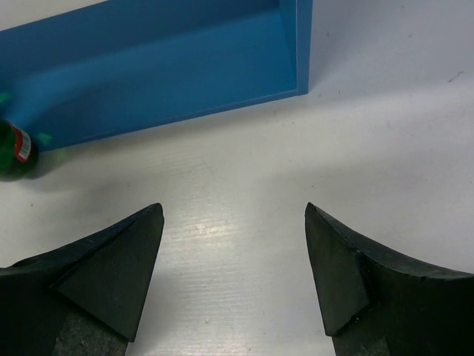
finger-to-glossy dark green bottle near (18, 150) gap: 29.5 centimetres
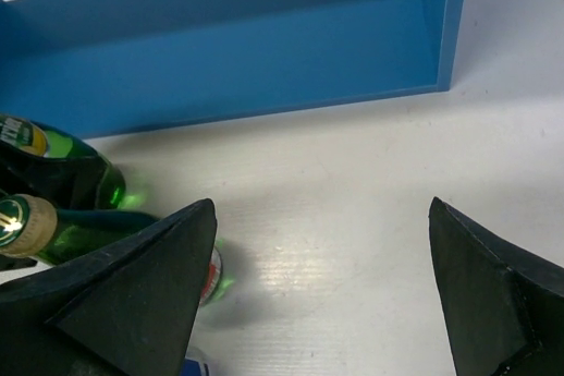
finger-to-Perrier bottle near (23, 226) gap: 14.3 centimetres
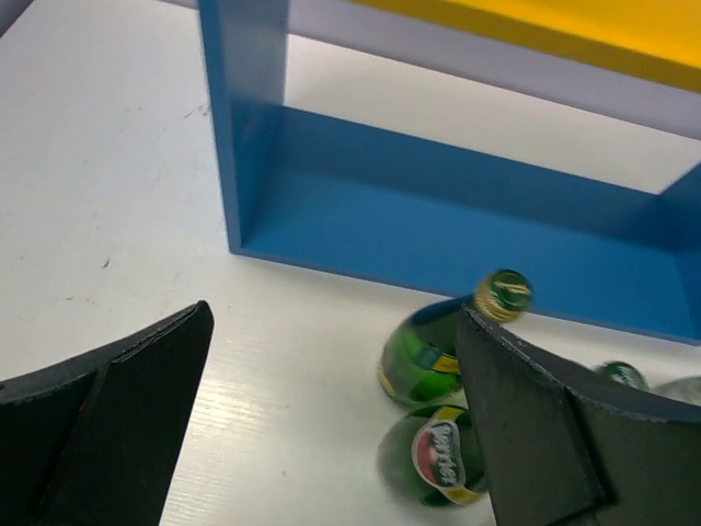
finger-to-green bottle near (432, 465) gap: 15.0 centimetres
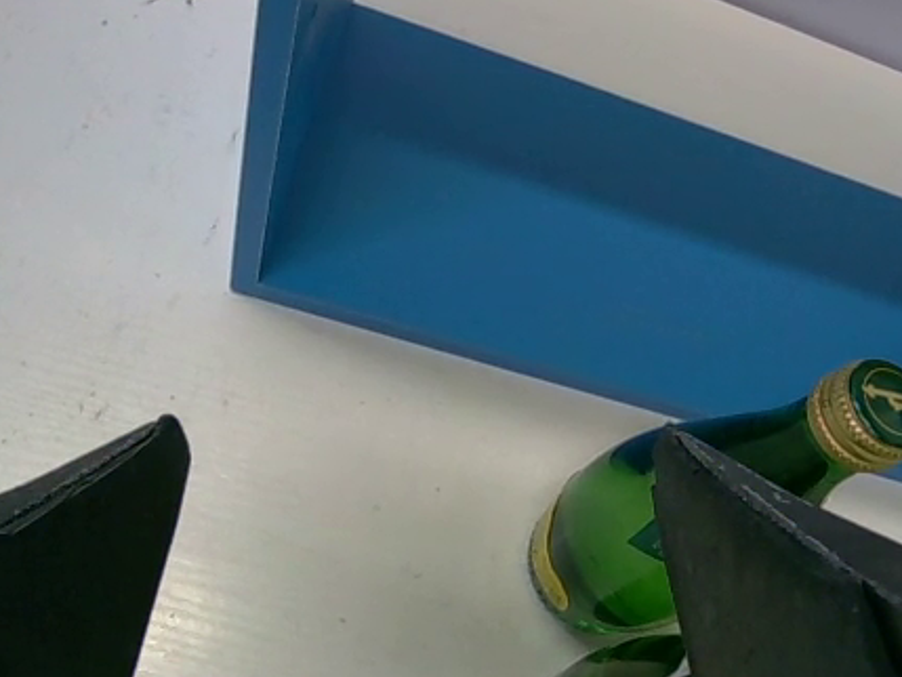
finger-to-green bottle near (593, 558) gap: 16.7 centimetres
